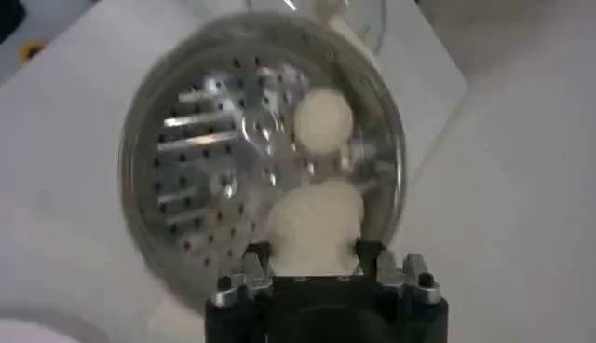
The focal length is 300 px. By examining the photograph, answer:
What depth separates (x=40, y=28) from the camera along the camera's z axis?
0.769 meters

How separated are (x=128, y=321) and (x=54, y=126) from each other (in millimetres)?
280

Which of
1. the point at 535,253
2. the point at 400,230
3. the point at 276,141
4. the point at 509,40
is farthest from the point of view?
the point at 509,40

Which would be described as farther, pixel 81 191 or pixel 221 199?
pixel 81 191

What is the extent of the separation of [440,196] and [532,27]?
20.59 inches

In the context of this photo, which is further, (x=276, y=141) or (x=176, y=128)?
(x=276, y=141)

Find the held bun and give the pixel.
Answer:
(314,224)

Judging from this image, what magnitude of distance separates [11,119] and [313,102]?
14.50 inches

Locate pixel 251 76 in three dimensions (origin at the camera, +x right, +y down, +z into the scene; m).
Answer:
(-0.055, -0.113, 0.347)

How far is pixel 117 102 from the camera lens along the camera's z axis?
0.414 meters

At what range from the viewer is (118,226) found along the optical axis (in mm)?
417

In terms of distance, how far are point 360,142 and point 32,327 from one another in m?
0.462

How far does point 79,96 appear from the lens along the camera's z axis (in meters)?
0.396

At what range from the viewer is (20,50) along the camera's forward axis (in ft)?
2.434

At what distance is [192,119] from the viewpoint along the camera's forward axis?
31.9cm

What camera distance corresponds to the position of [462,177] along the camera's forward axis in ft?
1.905

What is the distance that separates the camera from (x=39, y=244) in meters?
0.379

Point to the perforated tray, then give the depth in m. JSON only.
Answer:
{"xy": [206, 167], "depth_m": 0.326}

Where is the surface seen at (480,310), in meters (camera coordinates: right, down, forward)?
(0.252, 0.188, 0.418)
